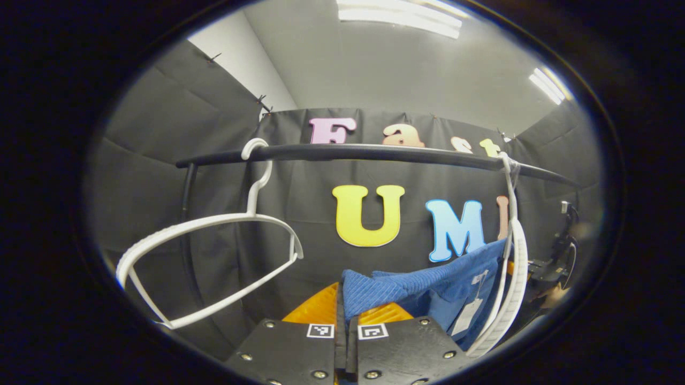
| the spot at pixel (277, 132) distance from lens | 95 cm |
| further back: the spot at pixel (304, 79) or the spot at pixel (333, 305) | The spot at pixel (304, 79) |
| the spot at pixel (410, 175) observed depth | 81 cm |
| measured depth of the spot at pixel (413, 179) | 80 cm |
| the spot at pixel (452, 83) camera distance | 137 cm |
